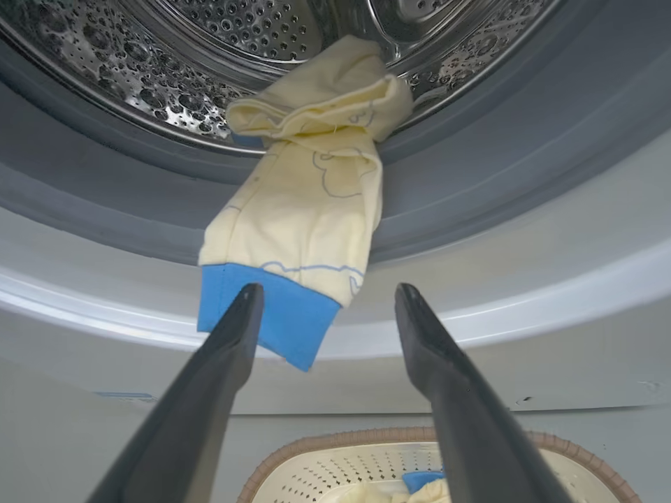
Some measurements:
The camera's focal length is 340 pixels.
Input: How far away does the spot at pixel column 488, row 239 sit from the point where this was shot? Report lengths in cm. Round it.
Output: 15 centimetres
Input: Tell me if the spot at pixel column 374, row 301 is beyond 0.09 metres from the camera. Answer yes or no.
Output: yes
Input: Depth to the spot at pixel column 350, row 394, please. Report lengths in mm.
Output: 297 millimetres
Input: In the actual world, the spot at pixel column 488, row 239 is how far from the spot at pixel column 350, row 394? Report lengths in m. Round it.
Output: 0.20 metres
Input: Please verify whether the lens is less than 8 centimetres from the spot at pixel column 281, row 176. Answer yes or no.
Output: no
